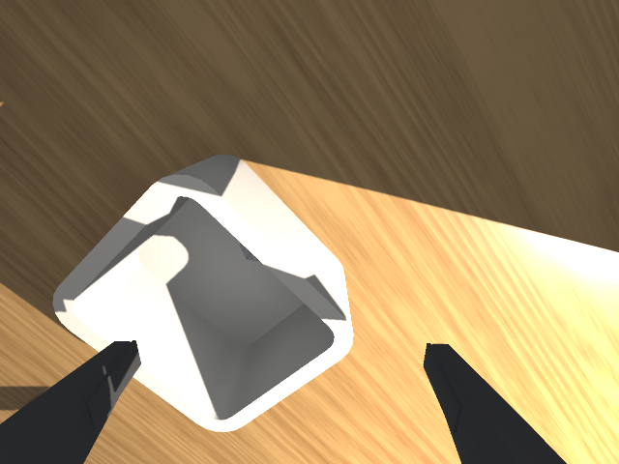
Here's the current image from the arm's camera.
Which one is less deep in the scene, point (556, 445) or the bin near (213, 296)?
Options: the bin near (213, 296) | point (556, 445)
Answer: the bin near (213, 296)
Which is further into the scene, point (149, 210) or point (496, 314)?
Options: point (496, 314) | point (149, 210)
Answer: point (496, 314)
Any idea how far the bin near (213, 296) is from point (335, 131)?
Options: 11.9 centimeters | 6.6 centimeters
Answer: 11.9 centimeters
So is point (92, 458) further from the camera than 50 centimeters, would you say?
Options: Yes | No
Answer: No
